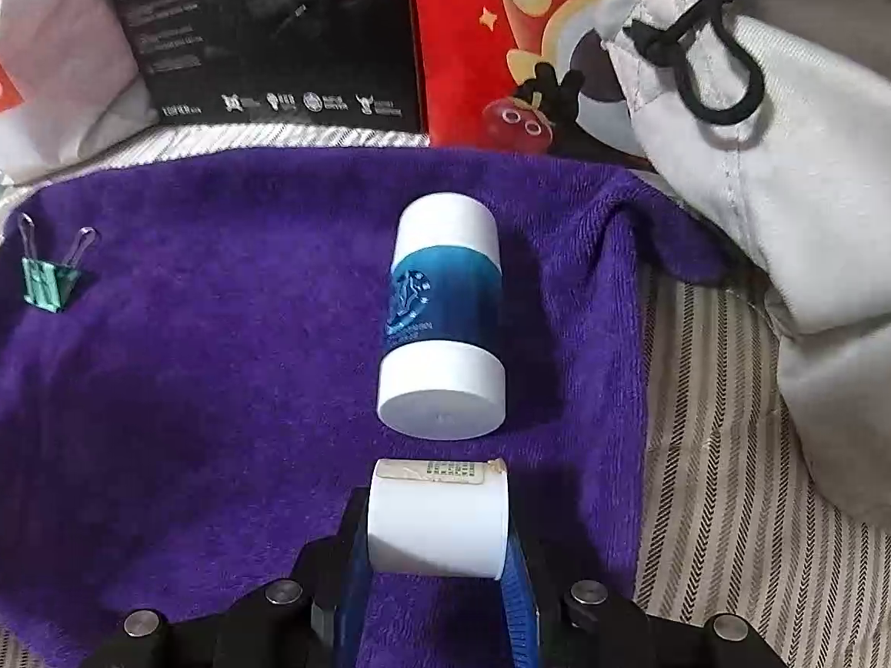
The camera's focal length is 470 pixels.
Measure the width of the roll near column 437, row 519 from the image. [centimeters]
Approximately 3.1 centimeters

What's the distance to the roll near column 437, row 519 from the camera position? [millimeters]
Approximately 100 millimeters

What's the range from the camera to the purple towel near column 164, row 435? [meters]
Approximately 0.154 meters

